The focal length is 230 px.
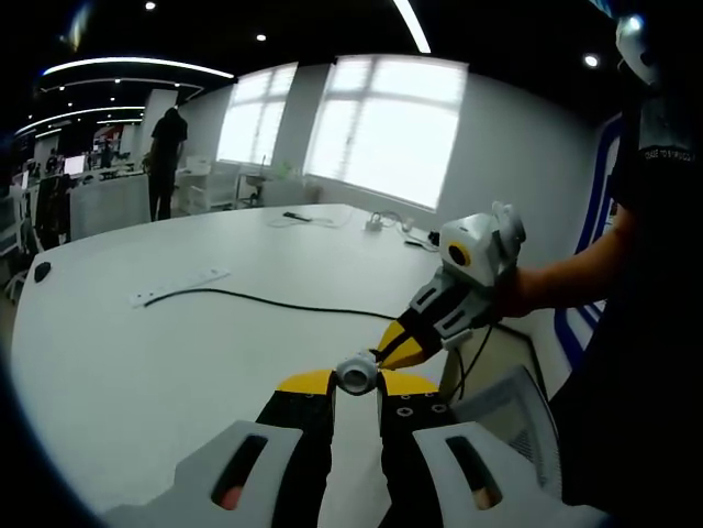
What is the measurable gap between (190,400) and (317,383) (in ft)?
0.96

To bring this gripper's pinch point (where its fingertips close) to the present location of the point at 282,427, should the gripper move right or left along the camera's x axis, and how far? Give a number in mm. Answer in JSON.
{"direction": "left", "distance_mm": 27}

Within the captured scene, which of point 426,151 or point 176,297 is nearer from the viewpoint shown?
point 176,297

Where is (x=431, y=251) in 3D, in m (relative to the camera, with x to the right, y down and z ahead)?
(0.453, -0.094, 1.342)

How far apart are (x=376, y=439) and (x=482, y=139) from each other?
2.56 metres

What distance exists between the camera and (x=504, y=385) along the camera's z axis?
24.8 centimetres

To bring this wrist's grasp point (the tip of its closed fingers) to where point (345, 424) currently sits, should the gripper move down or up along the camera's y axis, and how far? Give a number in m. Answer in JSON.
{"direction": "down", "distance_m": 0.167}

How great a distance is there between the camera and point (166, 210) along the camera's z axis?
90.62 inches

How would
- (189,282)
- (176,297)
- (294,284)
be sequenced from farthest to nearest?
(294,284), (189,282), (176,297)

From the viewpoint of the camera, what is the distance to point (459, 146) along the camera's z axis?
2.00m

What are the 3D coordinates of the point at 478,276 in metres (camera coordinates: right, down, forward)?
(0.114, 0.009, 0.194)

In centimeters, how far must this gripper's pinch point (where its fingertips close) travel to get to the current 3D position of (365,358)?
1.0

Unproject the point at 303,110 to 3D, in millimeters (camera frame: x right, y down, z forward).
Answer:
(-739, -2232, 2724)

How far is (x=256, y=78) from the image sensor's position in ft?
9.83

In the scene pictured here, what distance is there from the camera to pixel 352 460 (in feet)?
0.74

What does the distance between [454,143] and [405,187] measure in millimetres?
741

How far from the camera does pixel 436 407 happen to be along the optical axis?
0.232 feet

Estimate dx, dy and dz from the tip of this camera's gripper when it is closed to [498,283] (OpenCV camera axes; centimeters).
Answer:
(13.2, -4.3, 7.6)

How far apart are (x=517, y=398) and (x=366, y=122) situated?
2923 millimetres

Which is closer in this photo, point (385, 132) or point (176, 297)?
point (176, 297)

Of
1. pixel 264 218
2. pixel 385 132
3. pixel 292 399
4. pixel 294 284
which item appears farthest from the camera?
pixel 385 132

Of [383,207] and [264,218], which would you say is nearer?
[264,218]

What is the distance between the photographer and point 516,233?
6.67 inches

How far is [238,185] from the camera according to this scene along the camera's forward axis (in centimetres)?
291.3

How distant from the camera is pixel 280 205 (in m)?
1.65

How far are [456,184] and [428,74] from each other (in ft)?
4.66

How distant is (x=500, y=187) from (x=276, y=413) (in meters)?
2.51
